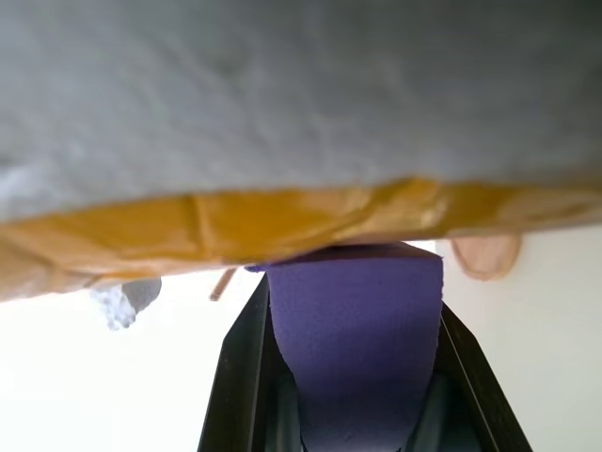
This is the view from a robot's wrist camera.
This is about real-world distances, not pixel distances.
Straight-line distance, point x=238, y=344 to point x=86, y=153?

3.9 cm.

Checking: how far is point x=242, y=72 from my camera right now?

4.8 cm.

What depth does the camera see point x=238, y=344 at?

6.6 cm.

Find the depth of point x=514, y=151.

5.0 cm.

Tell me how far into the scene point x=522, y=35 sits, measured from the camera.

4.4 cm.

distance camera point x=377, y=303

5.9 cm.

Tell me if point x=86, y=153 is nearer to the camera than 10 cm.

Yes.

